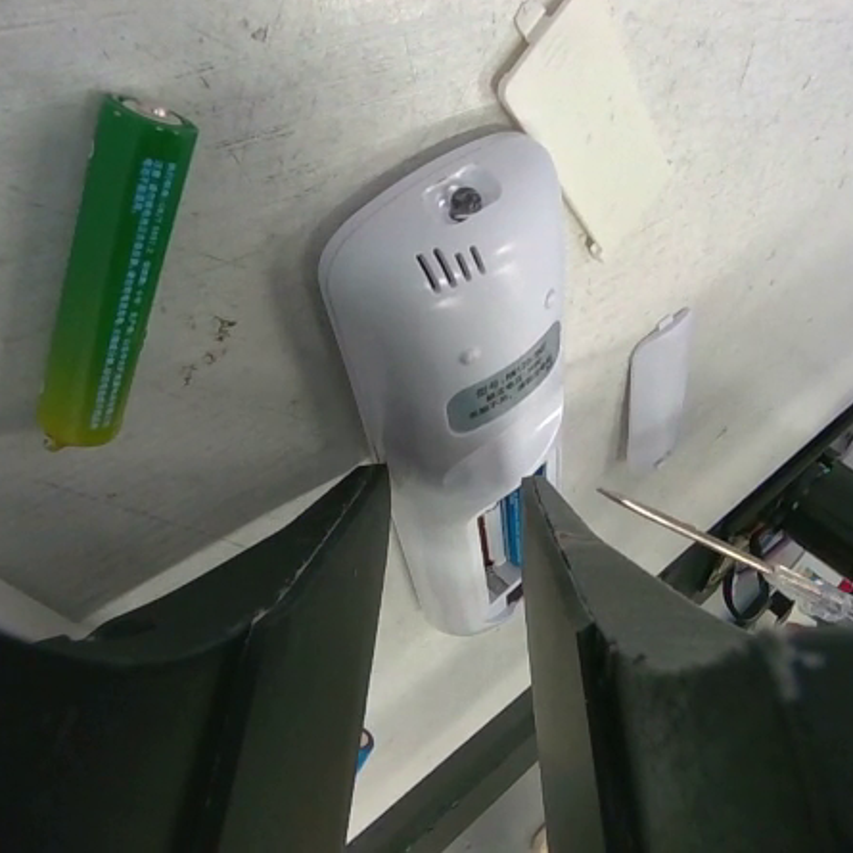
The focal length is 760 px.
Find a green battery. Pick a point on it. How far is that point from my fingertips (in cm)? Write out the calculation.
Where the fingertips would meet: at (451, 488), depth ≈ 14.9 cm
Green battery: at (142, 142), depth ≈ 8.0 cm
Ahead = object depth − fingertip depth = 8.0 − 14.9 = -6.9 cm
Right of the fingertips ≈ -3.1 cm
Down from the fingertips ≈ -4.5 cm
Distance = √(ahead² + right² + down²) = √((-6.9)² + (-3.1)² + (-4.5)²) = 8.8 cm
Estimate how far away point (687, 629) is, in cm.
7.3
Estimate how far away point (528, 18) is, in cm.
11.8
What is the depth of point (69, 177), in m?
0.085
